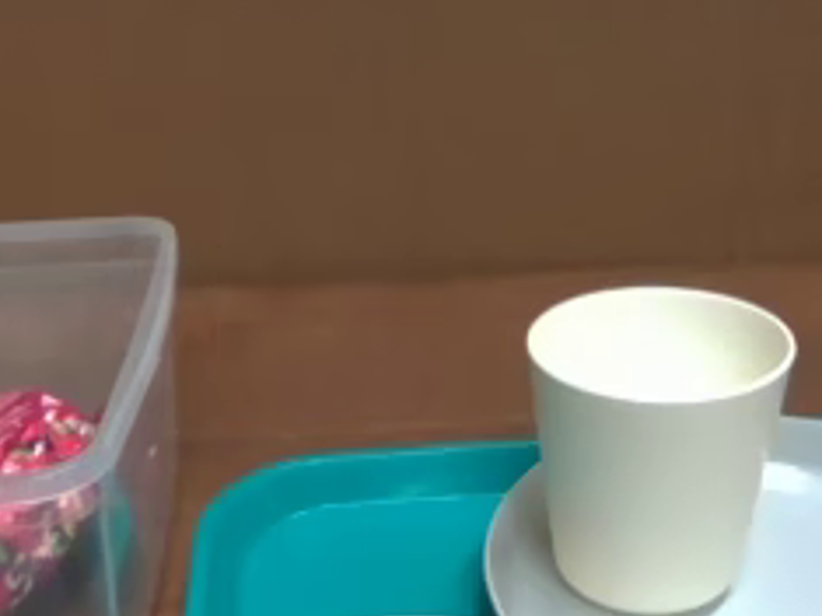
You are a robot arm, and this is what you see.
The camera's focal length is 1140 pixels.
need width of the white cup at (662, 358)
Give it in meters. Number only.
0.063
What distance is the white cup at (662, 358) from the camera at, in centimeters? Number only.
36.0
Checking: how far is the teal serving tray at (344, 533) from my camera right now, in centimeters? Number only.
41.2
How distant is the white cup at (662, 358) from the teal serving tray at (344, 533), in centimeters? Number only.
12.8
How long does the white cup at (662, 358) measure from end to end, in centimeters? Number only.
10.1
